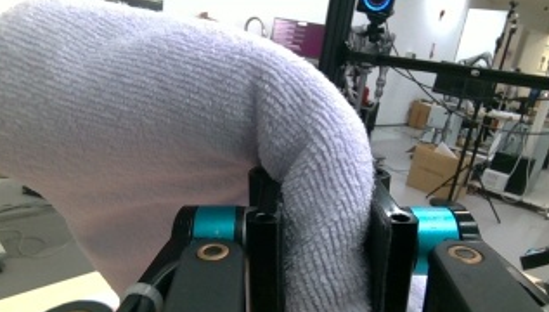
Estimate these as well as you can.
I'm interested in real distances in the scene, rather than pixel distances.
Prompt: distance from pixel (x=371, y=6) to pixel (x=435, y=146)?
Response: Roughly 2.27 m.

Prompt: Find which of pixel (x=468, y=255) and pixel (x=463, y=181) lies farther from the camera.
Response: Pixel (x=463, y=181).

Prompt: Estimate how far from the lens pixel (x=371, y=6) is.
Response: Roughly 1.39 m.

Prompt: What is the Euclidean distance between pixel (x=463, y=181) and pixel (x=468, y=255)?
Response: Roughly 3.33 m.

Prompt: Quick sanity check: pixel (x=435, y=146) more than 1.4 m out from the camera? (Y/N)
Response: Y.

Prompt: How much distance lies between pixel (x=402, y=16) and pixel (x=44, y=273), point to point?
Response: Roughly 4.59 m.

